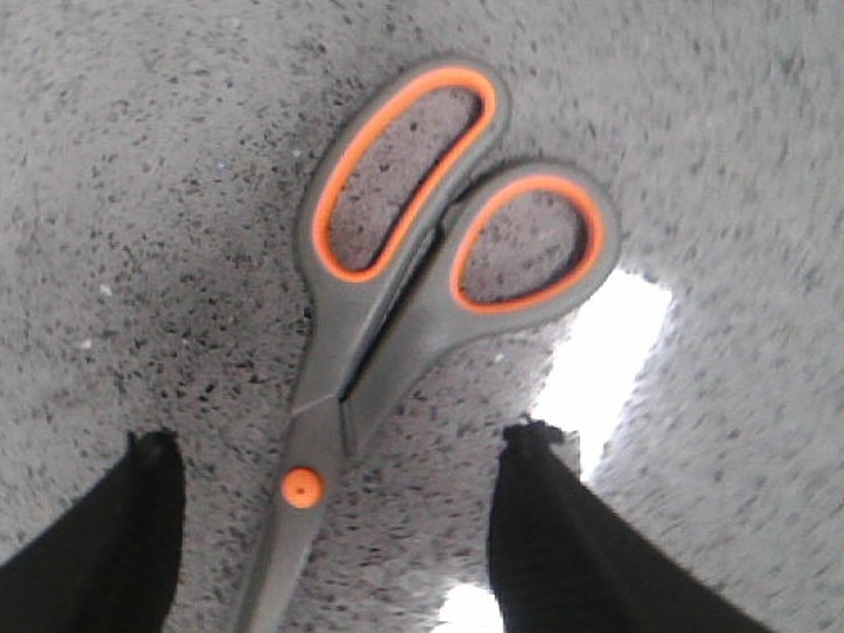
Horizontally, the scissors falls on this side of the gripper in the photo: right
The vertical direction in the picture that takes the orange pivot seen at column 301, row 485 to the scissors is up.
